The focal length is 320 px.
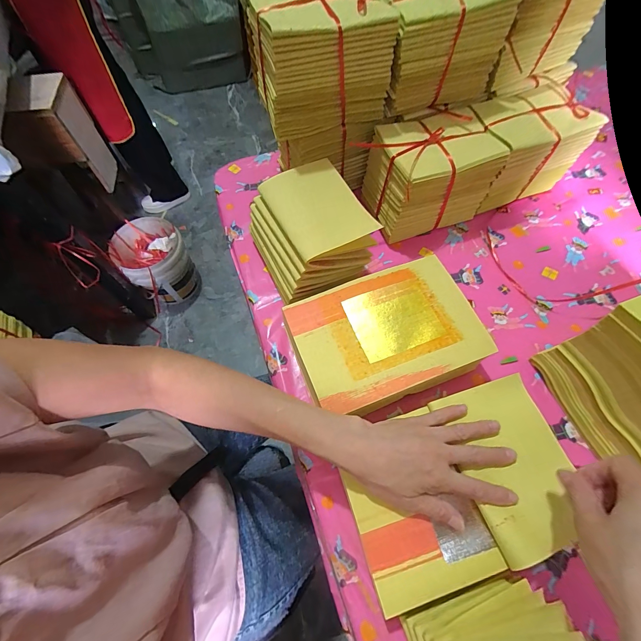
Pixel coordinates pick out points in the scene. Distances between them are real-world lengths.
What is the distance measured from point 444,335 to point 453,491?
0.572 ft

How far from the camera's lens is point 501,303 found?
1.597ft

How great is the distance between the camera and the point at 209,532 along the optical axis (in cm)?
40.5

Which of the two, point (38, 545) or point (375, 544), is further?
point (375, 544)

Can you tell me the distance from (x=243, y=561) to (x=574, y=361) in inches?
20.21

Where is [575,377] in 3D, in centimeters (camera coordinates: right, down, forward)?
(31.8, 7.2, 39.4)

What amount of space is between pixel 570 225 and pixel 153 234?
4.242 ft

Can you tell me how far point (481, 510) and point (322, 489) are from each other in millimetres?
170

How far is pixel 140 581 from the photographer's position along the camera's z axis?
25.6 centimetres

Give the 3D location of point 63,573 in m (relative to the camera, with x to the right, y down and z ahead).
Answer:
(-0.162, 0.160, 0.199)

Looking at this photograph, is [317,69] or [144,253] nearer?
[317,69]

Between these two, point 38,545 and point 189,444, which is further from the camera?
point 189,444

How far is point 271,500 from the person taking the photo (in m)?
0.505

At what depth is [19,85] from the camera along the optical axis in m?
0.918

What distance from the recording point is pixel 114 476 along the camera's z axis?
278 millimetres

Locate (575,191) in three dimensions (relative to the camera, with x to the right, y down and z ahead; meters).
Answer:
(0.470, -0.238, 0.581)

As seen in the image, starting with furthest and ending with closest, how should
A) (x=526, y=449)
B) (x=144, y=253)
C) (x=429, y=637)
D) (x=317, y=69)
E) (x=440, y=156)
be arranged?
(x=144, y=253) > (x=440, y=156) > (x=317, y=69) > (x=526, y=449) > (x=429, y=637)

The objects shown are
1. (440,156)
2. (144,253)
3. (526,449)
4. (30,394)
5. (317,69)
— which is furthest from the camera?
(144,253)

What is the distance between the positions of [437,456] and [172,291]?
121.9 centimetres

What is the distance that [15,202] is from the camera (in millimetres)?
818

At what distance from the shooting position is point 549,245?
529mm

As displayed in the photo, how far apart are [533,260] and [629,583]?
45.0 centimetres

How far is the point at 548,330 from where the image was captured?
0.466m
